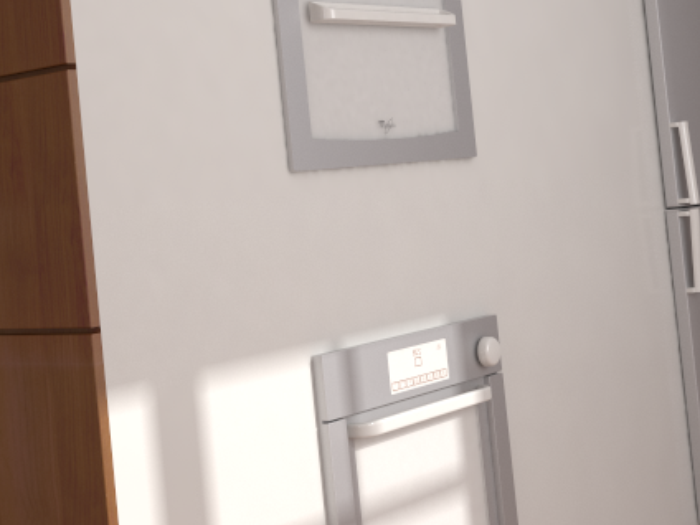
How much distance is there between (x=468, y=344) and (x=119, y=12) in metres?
1.09

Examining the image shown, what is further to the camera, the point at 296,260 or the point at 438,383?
the point at 438,383

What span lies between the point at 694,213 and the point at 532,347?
765 mm

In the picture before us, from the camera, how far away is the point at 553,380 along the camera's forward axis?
3.30 meters

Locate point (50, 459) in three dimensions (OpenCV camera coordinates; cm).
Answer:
(-46, 31, 226)

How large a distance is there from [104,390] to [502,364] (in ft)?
3.78

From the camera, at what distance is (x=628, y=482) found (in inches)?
140

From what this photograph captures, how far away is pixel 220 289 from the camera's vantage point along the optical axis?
2422mm

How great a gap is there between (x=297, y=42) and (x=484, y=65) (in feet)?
2.14

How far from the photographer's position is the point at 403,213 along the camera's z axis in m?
2.86

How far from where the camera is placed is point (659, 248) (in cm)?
376

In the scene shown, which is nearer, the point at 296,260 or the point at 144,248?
the point at 144,248

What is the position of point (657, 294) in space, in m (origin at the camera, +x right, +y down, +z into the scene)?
(0.75, 0.07, 3.73)

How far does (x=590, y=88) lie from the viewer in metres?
3.51

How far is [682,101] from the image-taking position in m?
3.80

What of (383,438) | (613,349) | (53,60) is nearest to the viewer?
(53,60)

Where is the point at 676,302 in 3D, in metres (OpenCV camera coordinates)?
(0.81, 0.10, 3.80)

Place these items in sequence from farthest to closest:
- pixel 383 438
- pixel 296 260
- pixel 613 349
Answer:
1. pixel 613 349
2. pixel 383 438
3. pixel 296 260

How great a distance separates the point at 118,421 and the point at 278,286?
44 centimetres

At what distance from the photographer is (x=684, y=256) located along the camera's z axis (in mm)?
3779

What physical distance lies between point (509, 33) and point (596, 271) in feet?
2.03

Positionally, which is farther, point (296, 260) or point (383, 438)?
point (383, 438)

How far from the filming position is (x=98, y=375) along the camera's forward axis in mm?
2191
